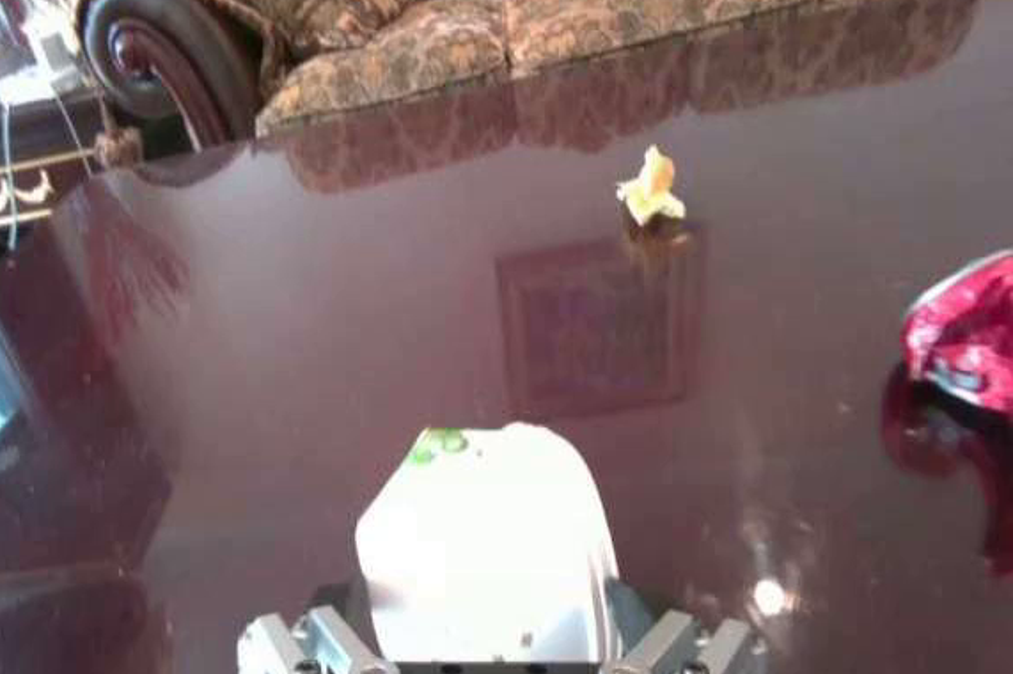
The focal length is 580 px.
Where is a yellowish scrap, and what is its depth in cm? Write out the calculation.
Location: (648, 195)
Edges: (617, 195), (672, 181)
Size in pixels = √((672 - 617)² + (195 - 181)²) = 57 px
Actual size ≈ 4.6 cm
Distance from the camera = focal length × actual size / size in pixels = 580 × 4.6 / 57 = 46.8 cm
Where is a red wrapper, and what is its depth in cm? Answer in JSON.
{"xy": [960, 323], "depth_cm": 29.4}
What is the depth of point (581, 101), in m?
0.70
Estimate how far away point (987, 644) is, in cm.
22.5
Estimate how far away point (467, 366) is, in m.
0.40
